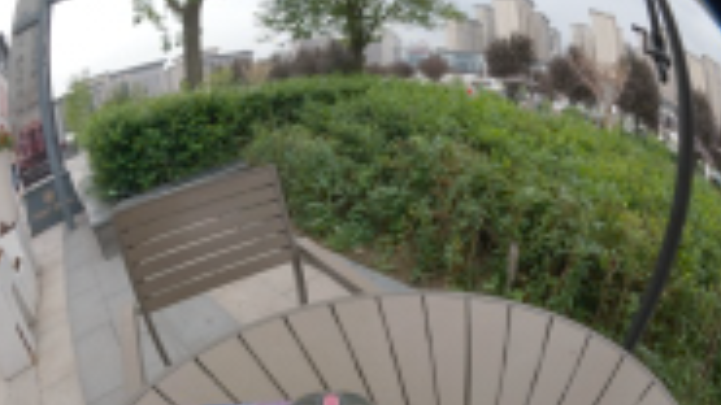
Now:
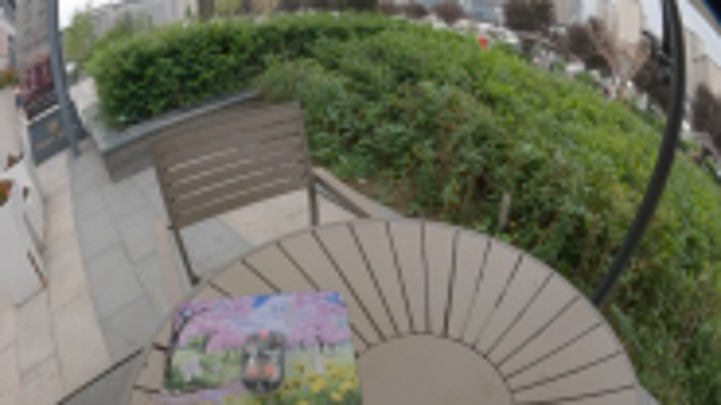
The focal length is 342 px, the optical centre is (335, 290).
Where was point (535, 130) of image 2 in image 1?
[535, 171]
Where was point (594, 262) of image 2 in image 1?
[613, 303]
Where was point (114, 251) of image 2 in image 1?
[104, 331]
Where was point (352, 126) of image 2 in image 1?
[344, 192]
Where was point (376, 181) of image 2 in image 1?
[373, 248]
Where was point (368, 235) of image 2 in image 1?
[354, 317]
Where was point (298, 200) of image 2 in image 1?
[286, 275]
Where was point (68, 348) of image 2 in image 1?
out of view
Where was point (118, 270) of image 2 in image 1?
[107, 352]
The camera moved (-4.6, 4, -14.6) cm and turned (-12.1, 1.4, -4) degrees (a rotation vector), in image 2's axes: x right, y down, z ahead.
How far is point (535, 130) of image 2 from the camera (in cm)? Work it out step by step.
In image 1: (535, 171)
Lens distortion: too large to triangulate
Depth by eye ~ 164.4 cm
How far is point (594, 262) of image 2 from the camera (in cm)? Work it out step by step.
In image 1: (613, 303)
Lens distortion: too large to triangulate
Depth by eye ~ 137.2 cm
